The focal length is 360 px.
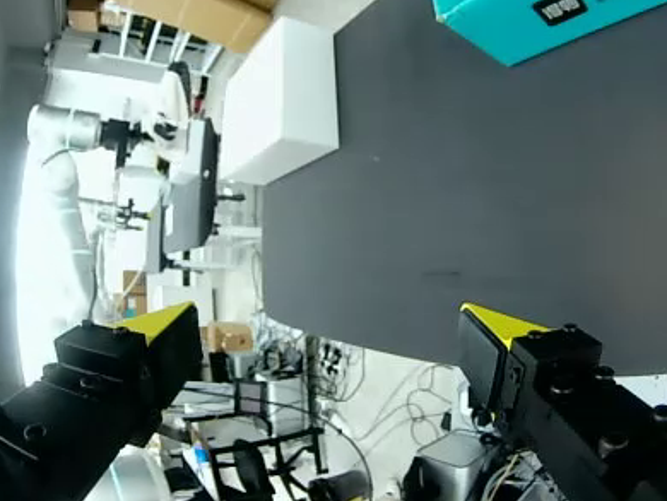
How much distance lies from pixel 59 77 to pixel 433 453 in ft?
18.43

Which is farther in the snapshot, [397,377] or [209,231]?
[209,231]

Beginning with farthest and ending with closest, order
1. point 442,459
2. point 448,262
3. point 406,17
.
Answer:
point 442,459 > point 406,17 > point 448,262

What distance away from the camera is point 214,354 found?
252.5 cm

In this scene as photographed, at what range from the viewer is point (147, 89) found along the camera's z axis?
4208 mm

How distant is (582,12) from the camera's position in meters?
0.27

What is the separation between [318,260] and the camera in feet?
2.64

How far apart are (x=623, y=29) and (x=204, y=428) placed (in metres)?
3.06

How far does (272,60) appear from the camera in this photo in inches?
27.83

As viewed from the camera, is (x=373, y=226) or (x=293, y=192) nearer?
(x=373, y=226)

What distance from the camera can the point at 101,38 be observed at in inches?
145.73

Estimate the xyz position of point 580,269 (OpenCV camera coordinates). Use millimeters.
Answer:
(285, 35, 351)

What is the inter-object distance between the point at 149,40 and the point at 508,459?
5.37 metres

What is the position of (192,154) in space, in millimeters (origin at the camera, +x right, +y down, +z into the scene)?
(-780, -505, 1833)

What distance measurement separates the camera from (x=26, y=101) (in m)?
3.16

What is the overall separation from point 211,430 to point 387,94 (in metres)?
2.69

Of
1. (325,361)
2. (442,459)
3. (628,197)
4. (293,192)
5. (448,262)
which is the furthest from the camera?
(325,361)

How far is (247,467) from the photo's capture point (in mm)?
2056

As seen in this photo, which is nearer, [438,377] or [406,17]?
[406,17]

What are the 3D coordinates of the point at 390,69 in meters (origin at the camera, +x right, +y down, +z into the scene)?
(0.108, -0.332, 0.604)

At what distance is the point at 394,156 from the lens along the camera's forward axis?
0.61 m

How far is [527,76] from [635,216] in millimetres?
232

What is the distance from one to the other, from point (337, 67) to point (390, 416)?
158.3 cm
